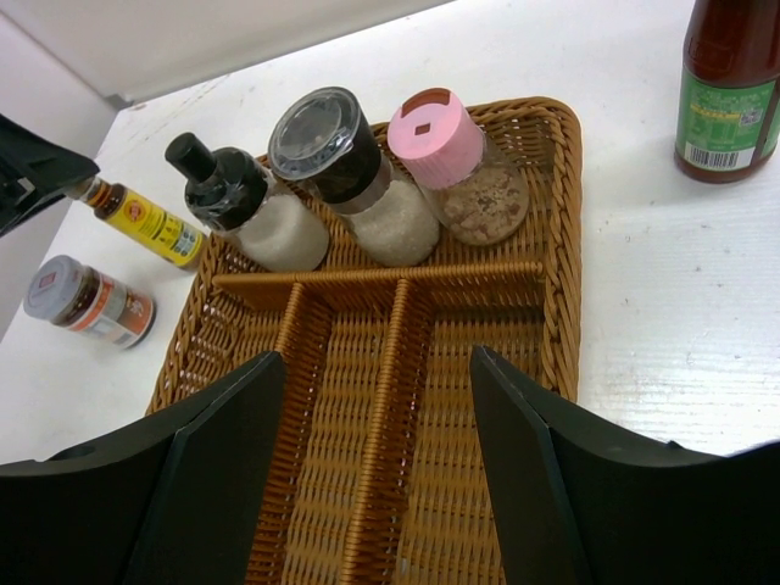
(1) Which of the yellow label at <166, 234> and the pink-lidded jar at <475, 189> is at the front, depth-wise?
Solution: the pink-lidded jar
